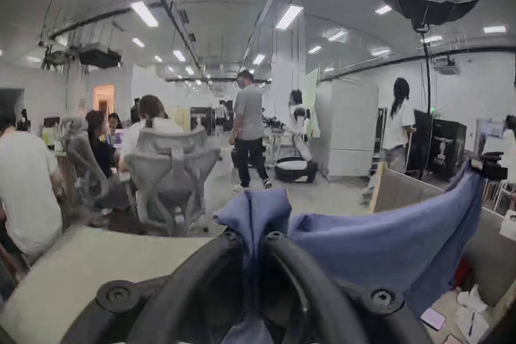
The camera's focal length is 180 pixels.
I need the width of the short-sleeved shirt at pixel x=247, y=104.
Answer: 1.1 ft
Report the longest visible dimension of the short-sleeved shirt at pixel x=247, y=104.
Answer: 2.2 ft
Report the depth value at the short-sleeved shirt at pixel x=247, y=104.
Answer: 7.1 ft
